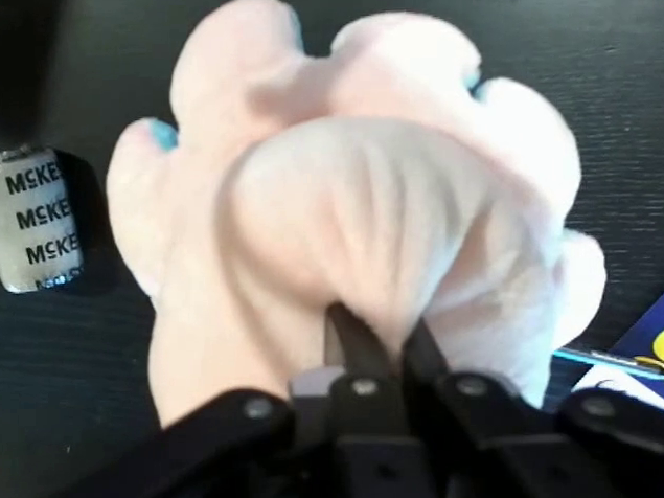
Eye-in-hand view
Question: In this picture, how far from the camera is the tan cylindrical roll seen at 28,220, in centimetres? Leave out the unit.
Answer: 43.1

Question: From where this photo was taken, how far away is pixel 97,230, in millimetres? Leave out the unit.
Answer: 478

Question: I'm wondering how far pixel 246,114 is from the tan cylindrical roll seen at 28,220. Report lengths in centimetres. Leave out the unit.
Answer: 28.6

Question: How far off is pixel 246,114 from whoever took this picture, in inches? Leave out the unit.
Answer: 7.5

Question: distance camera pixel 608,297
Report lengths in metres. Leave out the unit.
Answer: 0.469

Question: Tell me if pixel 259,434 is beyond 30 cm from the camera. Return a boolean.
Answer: false

